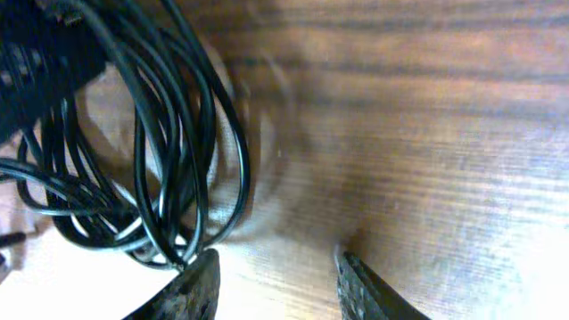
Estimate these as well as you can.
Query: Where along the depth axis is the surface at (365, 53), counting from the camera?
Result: approx. 3.1 inches
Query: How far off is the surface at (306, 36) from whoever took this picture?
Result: approx. 3.4 inches
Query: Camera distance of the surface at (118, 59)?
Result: approx. 3.2 inches
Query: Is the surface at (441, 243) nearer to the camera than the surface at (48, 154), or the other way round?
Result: the surface at (441, 243)
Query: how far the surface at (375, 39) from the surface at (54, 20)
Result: approx. 3.9 inches
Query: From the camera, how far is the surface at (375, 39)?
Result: approx. 3.1 inches
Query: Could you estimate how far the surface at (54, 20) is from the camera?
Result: approx. 3.6 inches
